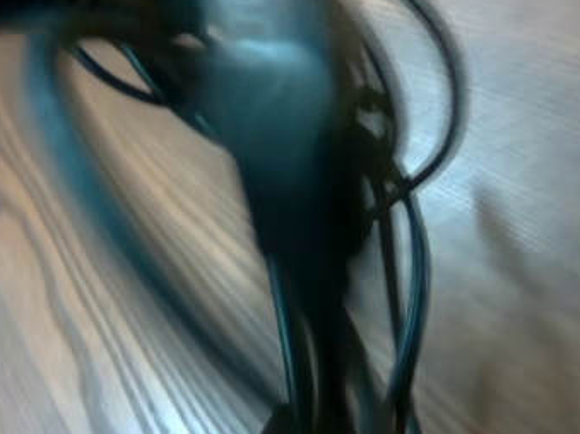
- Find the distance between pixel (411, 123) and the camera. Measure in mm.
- 245 mm
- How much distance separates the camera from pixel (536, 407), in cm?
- 17.3 cm
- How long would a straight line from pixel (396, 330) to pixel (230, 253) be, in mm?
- 100 mm
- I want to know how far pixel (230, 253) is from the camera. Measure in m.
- 0.278 m
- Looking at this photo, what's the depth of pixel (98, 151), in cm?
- 38.8 cm
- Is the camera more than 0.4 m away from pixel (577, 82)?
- no
